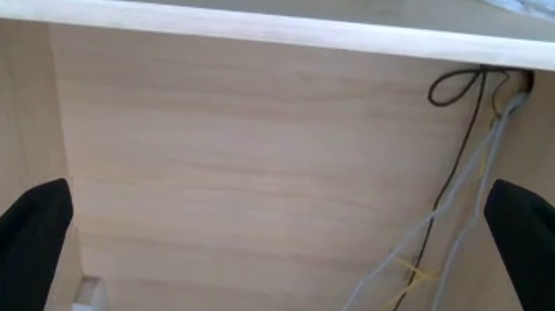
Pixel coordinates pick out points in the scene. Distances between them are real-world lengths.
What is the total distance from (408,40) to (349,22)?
0.04 m

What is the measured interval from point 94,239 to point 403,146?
2.058ft

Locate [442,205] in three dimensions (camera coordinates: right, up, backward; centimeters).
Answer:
(29.2, -9.2, -97.3)

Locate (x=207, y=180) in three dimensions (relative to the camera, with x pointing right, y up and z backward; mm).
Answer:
(-133, -49, -979)

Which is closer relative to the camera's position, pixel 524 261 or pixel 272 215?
pixel 524 261

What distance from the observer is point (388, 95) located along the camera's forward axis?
0.90 metres

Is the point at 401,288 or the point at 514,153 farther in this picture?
the point at 401,288

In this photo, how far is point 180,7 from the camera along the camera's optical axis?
0.36 meters

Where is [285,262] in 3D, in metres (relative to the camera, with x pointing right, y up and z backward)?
(0.014, -0.220, -1.075)

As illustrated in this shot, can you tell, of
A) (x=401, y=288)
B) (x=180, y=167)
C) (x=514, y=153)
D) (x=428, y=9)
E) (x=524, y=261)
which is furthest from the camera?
(x=401, y=288)

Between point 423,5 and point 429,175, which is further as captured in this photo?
point 429,175

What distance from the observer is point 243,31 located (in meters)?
0.36

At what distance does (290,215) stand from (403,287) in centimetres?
29.8

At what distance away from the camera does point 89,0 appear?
1.163 ft

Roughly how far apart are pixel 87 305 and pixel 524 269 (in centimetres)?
108.2

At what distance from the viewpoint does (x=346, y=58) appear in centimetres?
87.0

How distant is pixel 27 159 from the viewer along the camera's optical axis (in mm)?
796

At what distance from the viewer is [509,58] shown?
1.196 ft

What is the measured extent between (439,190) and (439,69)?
22.6 cm

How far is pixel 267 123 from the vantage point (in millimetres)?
920

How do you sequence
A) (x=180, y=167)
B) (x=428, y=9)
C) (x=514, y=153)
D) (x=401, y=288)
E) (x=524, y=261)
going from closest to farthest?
(x=524, y=261) → (x=428, y=9) → (x=514, y=153) → (x=180, y=167) → (x=401, y=288)

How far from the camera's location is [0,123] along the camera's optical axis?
2.335 feet

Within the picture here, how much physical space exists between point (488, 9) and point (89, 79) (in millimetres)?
657
